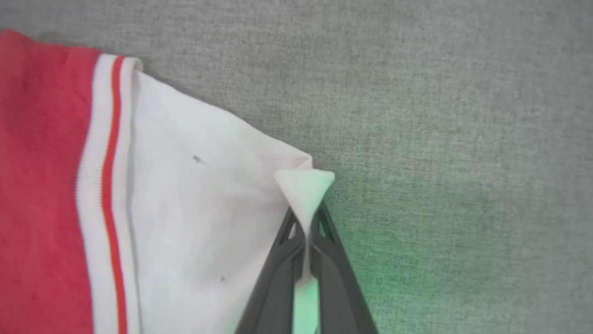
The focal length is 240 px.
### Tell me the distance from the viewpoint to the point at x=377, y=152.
About 96 mm.

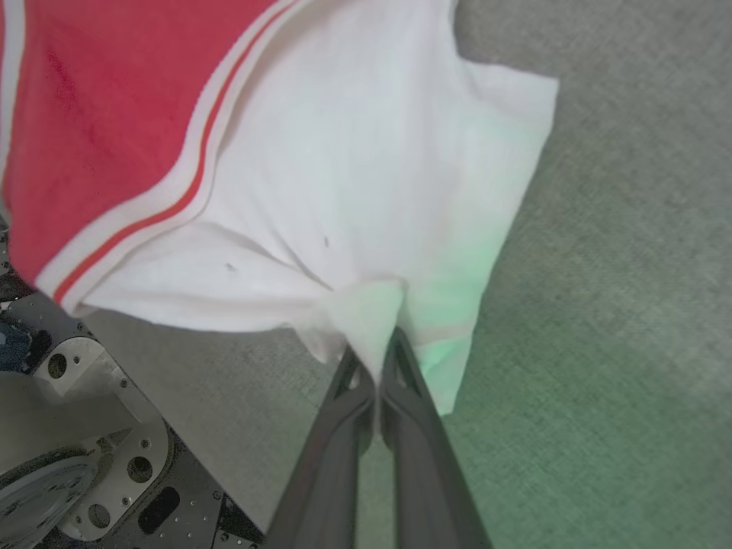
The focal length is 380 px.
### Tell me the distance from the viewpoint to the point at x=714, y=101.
About 95 mm.

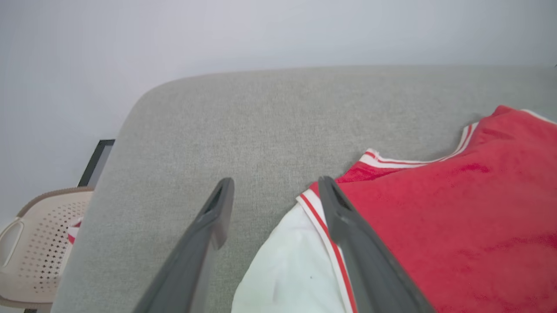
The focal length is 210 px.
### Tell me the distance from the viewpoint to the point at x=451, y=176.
About 205 mm.

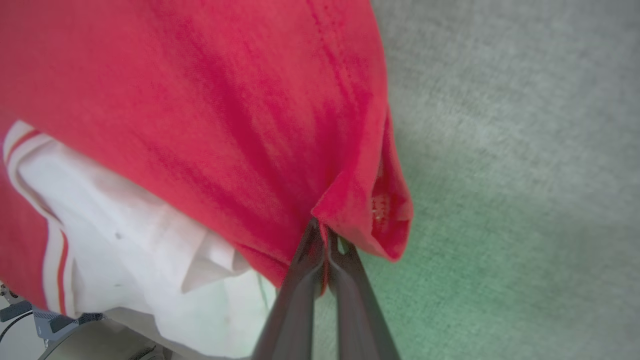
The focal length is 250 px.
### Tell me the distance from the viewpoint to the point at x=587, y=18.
About 66 mm.

